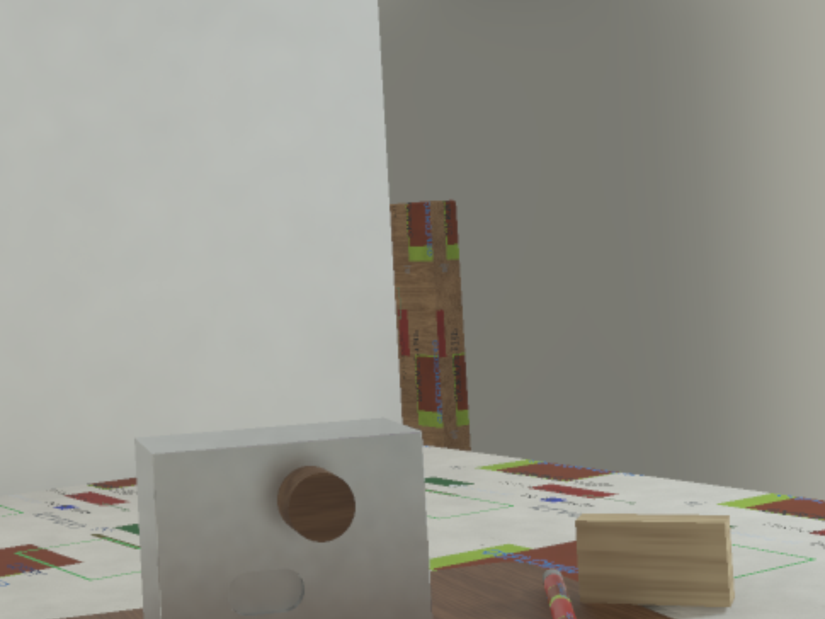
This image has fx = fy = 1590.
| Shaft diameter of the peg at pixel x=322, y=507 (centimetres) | 3 cm |
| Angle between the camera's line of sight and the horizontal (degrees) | 3 degrees |
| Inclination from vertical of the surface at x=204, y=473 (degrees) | 0 degrees |
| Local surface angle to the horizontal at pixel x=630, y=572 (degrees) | 90 degrees |
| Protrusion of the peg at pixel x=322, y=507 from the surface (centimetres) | 2 cm |
